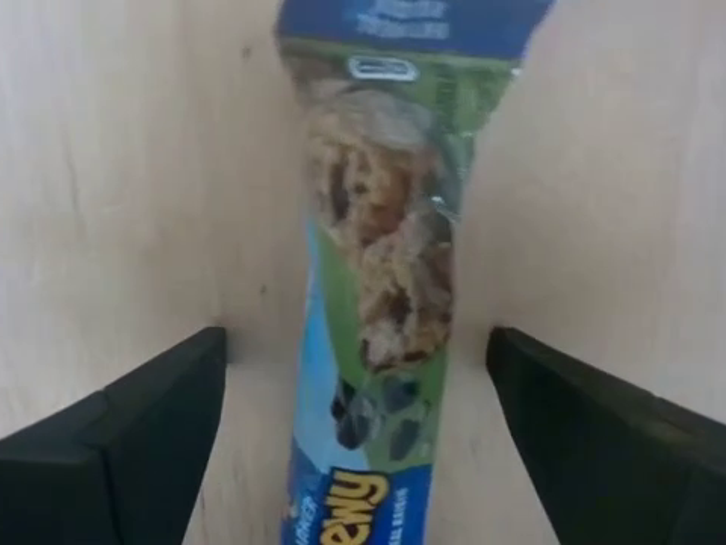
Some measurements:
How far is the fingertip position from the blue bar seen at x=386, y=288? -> Around 1.3 in
